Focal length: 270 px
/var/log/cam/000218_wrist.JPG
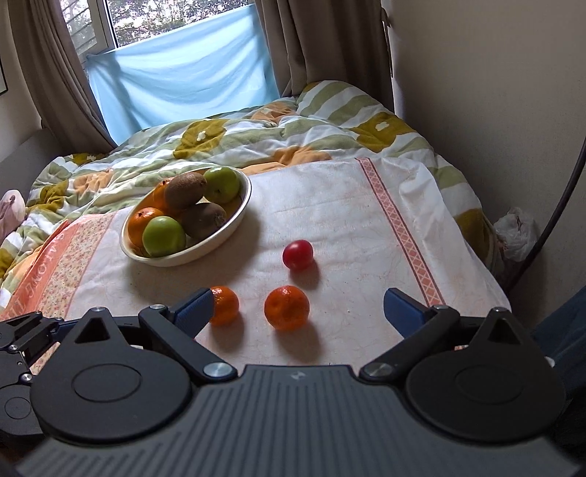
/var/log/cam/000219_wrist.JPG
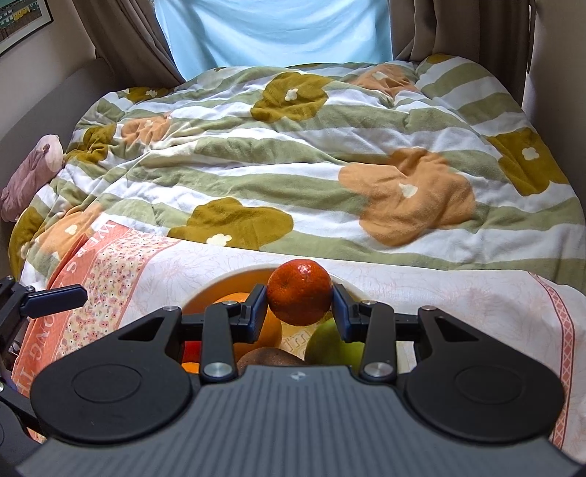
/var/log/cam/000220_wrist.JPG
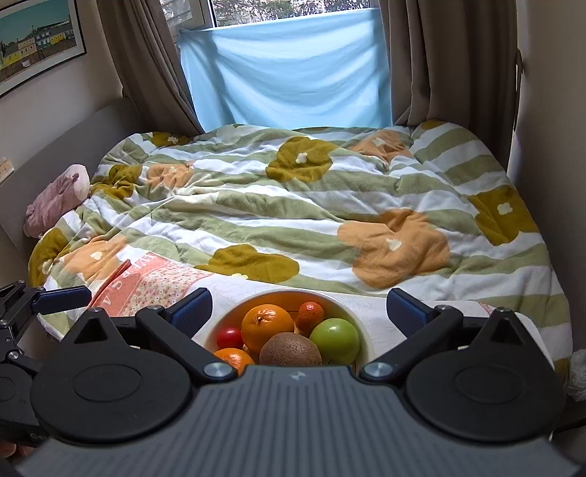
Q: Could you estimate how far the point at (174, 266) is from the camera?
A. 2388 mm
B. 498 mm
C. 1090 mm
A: B. 498 mm
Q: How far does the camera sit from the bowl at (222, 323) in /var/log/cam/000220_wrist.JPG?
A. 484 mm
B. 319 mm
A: B. 319 mm
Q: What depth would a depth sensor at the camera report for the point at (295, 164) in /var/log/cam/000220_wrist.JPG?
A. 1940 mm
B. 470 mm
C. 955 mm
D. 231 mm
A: C. 955 mm
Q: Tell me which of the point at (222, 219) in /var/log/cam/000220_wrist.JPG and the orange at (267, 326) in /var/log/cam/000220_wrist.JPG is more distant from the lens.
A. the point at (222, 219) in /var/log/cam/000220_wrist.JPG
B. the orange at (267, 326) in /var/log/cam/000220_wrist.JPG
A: A. the point at (222, 219) in /var/log/cam/000220_wrist.JPG
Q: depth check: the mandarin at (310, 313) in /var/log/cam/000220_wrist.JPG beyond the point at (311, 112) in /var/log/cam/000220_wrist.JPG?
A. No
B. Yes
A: A. No
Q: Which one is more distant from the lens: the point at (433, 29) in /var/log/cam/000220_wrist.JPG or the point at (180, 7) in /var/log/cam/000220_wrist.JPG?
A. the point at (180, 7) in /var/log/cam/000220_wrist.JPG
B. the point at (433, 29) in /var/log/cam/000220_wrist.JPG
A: A. the point at (180, 7) in /var/log/cam/000220_wrist.JPG
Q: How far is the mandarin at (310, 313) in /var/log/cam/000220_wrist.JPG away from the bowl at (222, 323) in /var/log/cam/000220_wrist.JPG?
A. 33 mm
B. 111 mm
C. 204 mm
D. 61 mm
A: B. 111 mm
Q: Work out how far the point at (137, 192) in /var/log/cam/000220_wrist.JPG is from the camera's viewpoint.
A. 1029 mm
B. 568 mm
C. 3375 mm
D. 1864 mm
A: A. 1029 mm
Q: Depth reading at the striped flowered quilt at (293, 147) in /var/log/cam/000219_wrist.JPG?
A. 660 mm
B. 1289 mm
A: A. 660 mm
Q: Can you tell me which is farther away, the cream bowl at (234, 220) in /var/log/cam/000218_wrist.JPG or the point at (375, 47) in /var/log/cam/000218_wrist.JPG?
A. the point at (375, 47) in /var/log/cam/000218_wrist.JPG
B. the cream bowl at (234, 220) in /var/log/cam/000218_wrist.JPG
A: A. the point at (375, 47) in /var/log/cam/000218_wrist.JPG
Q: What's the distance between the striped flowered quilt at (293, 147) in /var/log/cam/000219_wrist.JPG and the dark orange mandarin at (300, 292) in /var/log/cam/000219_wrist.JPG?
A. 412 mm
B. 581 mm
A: B. 581 mm
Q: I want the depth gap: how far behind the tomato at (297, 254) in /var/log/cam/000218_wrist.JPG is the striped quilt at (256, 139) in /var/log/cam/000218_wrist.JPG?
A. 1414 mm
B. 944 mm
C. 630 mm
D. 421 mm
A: C. 630 mm
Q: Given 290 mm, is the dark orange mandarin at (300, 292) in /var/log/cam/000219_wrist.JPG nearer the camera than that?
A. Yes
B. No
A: A. Yes
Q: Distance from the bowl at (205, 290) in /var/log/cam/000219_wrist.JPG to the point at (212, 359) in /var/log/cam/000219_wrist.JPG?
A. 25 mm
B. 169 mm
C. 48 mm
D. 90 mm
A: B. 169 mm
